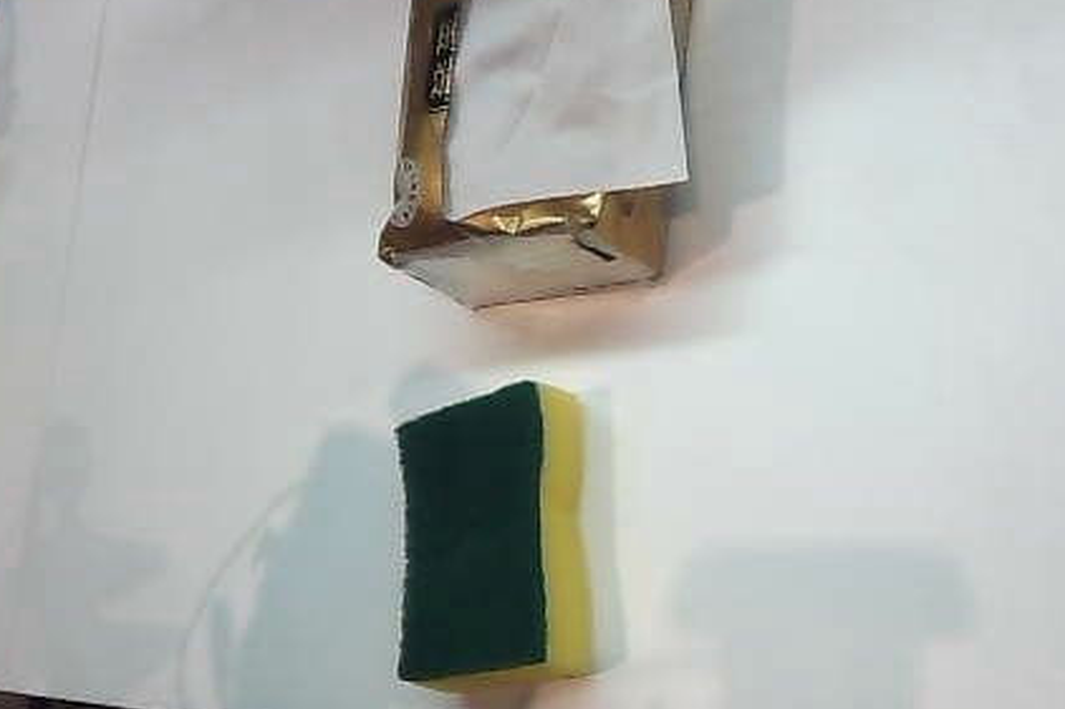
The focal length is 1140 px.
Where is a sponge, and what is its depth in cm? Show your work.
Position in the image: (495, 589)
Edge pixels: (484, 396), (497, 681)
Apparent size = sqrt((497 - 484)^2 + (681 - 396)^2) = 285 px
Physical size: about 10.4 cm
Depth = focal length * physical size / apparent size = 1140 * 10.4 / 285 = 41.6 cm
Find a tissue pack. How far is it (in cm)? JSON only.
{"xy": [591, 238], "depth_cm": 38.3}
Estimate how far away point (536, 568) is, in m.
0.392
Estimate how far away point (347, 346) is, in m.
0.522
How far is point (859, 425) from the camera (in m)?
0.357
